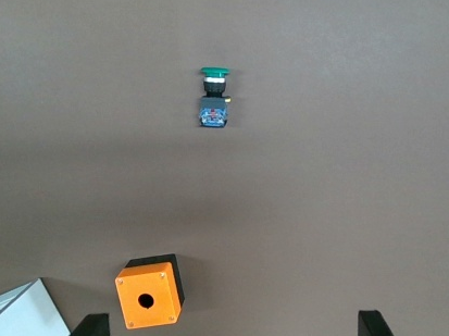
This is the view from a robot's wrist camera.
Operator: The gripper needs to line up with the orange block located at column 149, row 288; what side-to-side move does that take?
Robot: Left 13.9 cm
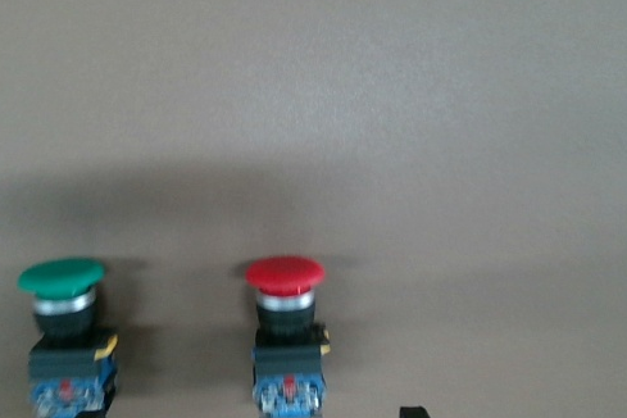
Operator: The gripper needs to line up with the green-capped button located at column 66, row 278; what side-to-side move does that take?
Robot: Left 9.4 cm
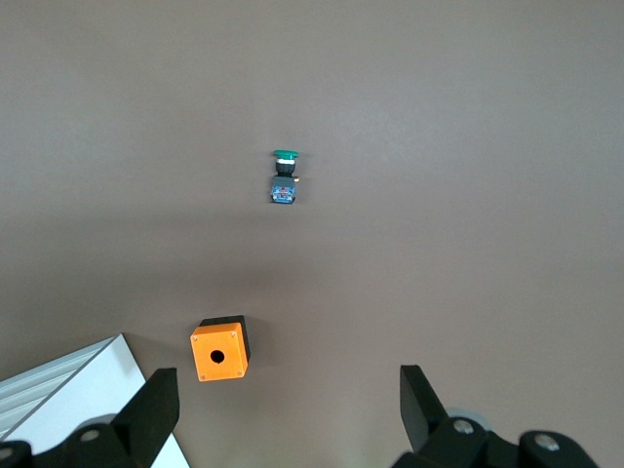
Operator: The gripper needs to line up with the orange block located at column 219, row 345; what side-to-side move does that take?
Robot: Left 12.9 cm
